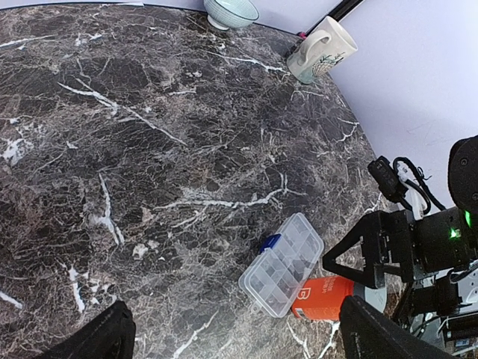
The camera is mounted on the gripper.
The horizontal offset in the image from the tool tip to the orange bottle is 3.6 inches to the right.
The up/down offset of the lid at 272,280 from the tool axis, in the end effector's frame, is 4.6 inches down.
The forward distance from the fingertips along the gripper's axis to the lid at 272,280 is 5.2 inches.
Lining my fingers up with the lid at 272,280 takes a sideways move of 1.6 inches to the right.
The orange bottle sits 9.8 inches from the camera.
